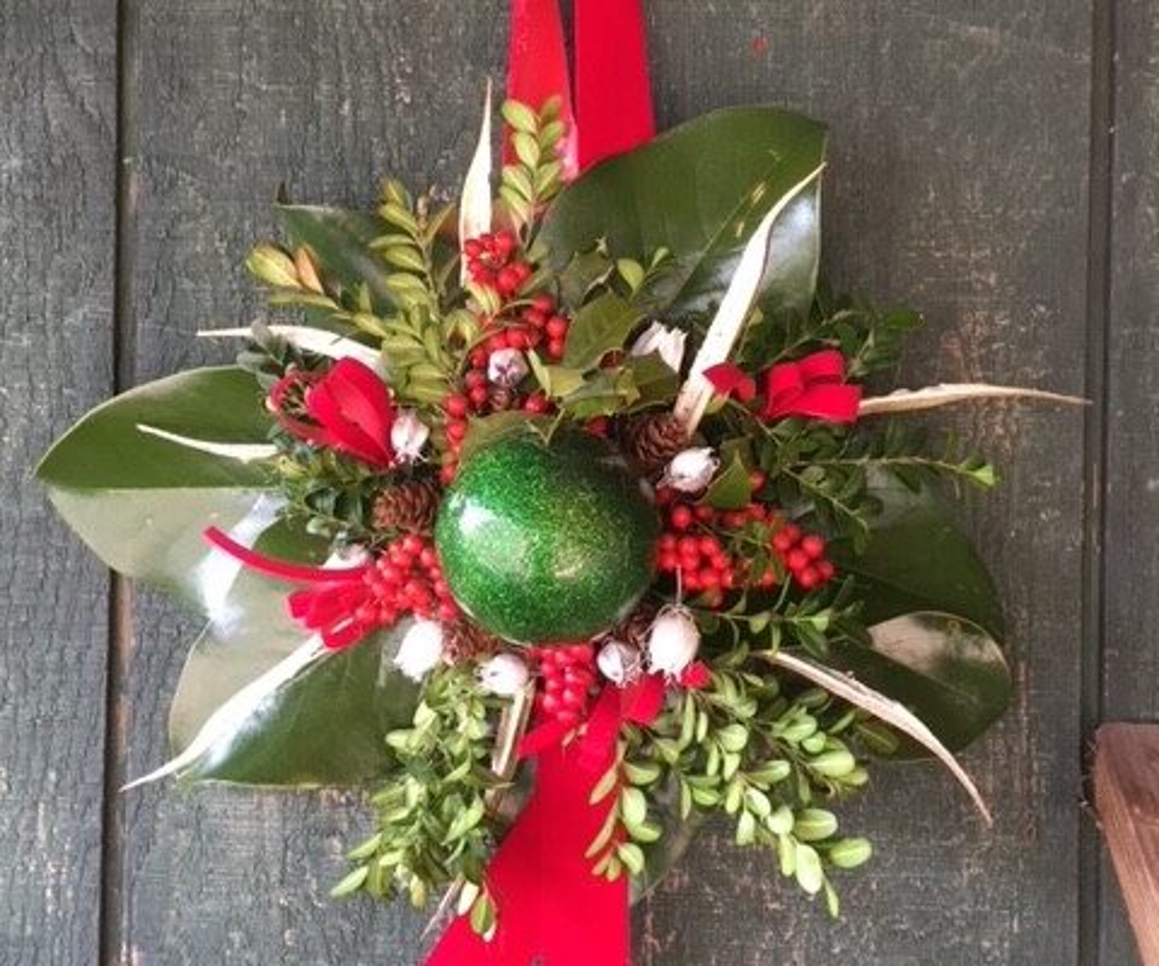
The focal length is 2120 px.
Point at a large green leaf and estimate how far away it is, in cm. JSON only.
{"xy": [703, 206], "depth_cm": 81.8}
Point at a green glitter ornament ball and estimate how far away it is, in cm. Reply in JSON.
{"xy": [546, 537], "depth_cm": 71.2}
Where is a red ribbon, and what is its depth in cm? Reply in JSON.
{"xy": [795, 387], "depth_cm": 76.3}
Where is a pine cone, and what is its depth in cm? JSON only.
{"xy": [653, 440], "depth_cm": 76.5}
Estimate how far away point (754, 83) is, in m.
0.881
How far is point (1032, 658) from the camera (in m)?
0.877
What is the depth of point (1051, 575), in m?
0.877
